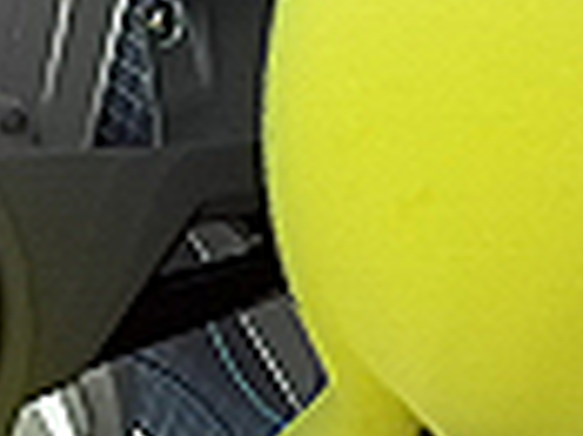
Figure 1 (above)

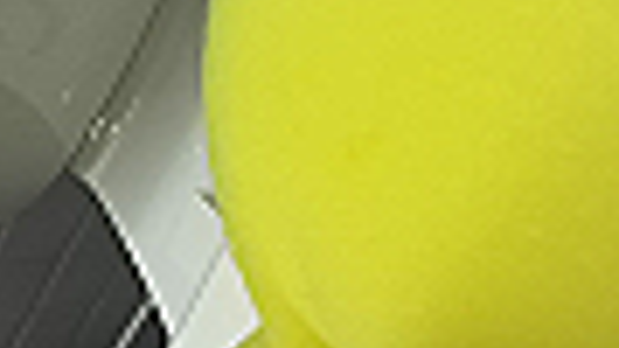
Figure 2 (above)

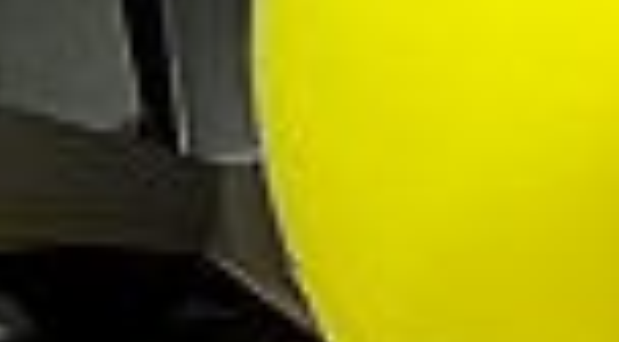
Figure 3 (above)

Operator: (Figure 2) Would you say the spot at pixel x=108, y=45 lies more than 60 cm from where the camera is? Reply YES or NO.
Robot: NO
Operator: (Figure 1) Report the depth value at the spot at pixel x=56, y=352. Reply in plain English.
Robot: The spot at pixel x=56, y=352 sits about 20.0 cm away.
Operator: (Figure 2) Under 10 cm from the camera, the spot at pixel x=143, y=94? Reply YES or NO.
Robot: NO
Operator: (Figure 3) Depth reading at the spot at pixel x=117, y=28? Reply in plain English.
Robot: Roughly 46.7 cm from the viewpoint.
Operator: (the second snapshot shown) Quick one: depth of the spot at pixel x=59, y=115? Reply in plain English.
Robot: It's 27.5 cm away.
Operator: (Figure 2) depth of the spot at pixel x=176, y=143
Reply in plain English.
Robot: Close to 27.5 cm.
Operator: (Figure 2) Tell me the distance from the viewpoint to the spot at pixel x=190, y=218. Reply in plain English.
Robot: 27.3 cm from the camera.
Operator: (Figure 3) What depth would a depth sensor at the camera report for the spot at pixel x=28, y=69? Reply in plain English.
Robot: Estimated at 50.2 cm.
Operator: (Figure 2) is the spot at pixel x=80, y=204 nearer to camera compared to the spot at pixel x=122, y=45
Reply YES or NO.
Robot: NO
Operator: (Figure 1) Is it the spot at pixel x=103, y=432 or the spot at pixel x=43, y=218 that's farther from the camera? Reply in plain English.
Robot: The spot at pixel x=103, y=432 is the more distant one.
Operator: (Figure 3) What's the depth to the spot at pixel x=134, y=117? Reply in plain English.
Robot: It's roughly 46.5 cm from the lens.
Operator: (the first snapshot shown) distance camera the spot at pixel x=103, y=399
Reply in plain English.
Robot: Estimated at 70.9 cm.
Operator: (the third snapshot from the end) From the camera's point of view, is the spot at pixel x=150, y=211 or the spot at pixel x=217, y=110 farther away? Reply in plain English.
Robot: The spot at pixel x=217, y=110 is the farther one.
